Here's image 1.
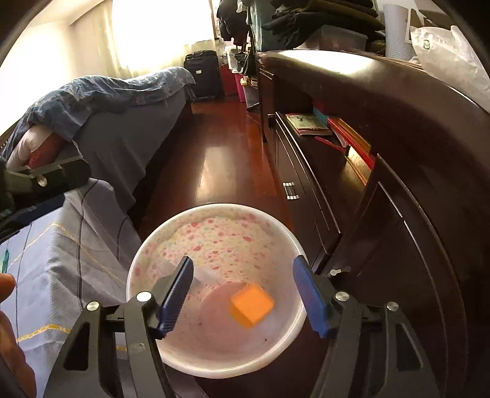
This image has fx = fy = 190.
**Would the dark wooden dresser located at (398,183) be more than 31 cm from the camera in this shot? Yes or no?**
no

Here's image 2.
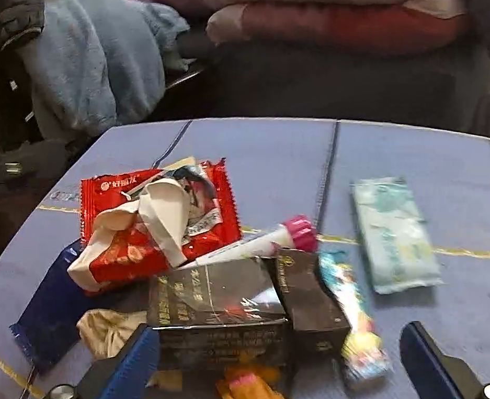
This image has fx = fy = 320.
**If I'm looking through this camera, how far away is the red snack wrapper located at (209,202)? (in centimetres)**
approx. 20.6 cm

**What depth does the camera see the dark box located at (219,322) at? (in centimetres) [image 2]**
approx. 12.9 cm

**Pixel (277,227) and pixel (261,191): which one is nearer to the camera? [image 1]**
pixel (277,227)

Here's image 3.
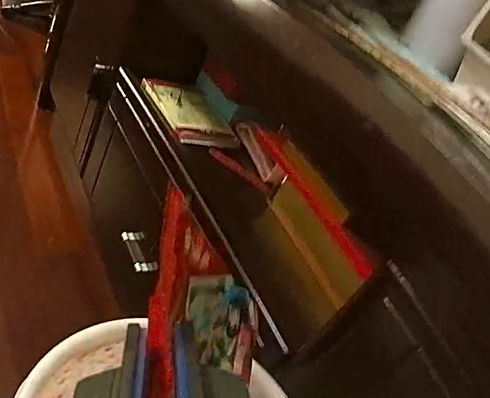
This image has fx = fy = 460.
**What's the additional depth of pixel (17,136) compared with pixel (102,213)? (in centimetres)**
approx. 24.2 cm

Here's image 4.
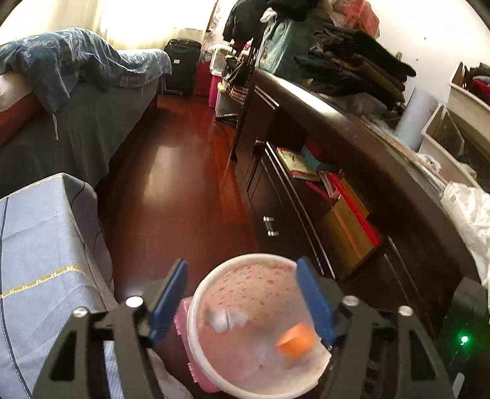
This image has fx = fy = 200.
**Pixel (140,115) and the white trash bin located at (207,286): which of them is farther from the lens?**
pixel (140,115)

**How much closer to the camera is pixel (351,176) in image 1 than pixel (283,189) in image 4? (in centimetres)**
25.3 cm

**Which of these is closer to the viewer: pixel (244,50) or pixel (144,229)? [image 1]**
pixel (144,229)

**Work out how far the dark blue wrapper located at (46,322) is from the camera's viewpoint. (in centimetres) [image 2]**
approx. 17.7 cm

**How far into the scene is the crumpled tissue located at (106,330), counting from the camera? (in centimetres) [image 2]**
approx. 14.8 cm

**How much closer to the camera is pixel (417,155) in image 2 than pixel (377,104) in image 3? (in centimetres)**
12.6 cm

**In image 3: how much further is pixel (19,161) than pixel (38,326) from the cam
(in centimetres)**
approx. 29.4 cm

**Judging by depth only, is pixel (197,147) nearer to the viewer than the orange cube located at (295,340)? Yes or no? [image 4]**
no

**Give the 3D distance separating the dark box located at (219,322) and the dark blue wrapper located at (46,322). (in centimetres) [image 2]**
approx. 13.9 cm

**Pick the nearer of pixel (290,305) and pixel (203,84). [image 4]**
pixel (290,305)

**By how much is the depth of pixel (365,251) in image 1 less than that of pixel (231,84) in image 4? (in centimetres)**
115.4 cm

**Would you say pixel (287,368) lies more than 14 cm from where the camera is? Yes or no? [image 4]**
yes

